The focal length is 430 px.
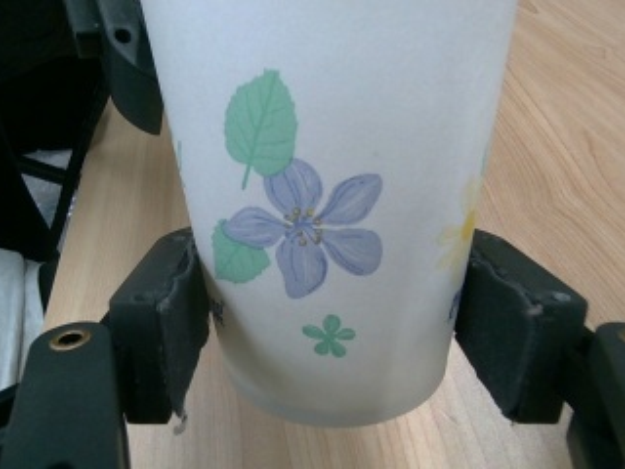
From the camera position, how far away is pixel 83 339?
0.065 m

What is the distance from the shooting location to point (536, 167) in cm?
26.1

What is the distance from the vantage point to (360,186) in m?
0.061

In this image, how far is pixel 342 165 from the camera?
5.9 cm

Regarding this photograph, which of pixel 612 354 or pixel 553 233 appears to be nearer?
pixel 612 354

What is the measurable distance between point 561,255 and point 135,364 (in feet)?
0.716

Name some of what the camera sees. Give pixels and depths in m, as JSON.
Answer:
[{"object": "cup", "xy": [329, 147], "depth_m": 0.058}]

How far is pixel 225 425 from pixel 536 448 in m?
0.129

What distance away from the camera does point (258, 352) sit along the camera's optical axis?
0.267 feet

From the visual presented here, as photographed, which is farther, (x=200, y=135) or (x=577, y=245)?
(x=577, y=245)

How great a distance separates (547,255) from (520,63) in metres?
0.182

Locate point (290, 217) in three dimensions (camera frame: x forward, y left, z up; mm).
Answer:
(64, 3, 3)

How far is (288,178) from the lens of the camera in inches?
2.39

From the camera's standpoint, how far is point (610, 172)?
0.819 feet

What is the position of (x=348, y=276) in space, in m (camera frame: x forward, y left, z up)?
(0.068, -0.006, -0.007)

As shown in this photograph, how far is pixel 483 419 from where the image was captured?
0.584 feet

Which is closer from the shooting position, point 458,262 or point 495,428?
point 458,262
